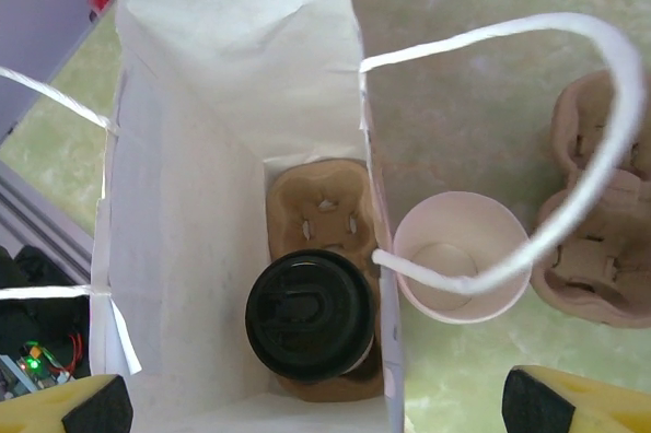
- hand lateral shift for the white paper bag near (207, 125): Left: 0.07m
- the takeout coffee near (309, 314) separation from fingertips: 0.18m
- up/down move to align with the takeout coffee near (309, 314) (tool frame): Down: 0.09m
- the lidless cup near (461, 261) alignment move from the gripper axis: Right: 0.13m, then down: 0.12m
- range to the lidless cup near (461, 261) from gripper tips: 0.32m
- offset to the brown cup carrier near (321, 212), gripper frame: Right: 0.01m, then down: 0.10m, then forward: 0.33m
